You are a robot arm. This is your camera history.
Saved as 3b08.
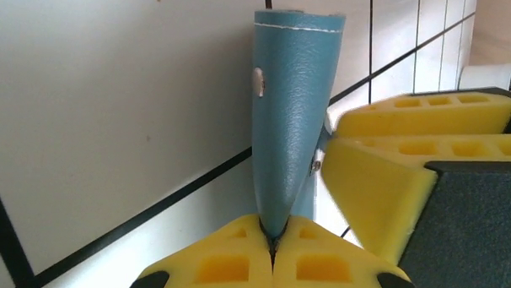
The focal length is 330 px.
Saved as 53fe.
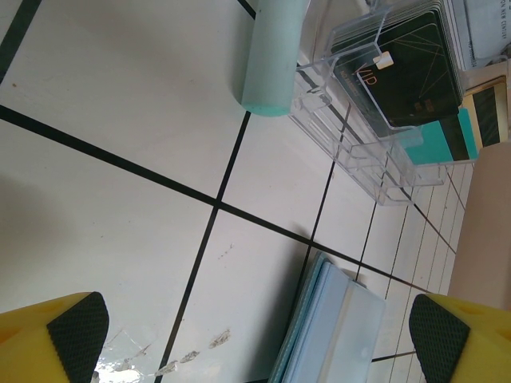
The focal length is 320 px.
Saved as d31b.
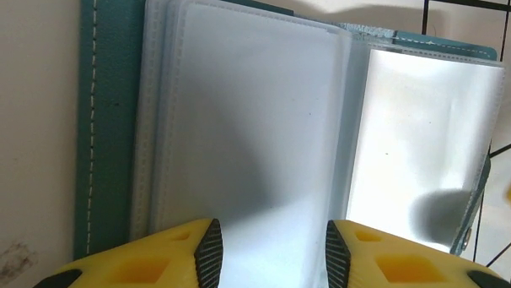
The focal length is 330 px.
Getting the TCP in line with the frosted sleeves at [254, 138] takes 0.5 cm to the left and 2.6 cm up.
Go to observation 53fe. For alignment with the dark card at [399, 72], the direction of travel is right.
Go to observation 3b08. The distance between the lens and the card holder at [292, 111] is 7.4 cm.
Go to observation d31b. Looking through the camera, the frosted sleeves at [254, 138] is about 9.1 cm away.
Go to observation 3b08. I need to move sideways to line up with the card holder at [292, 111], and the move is 0.4 cm to the right.
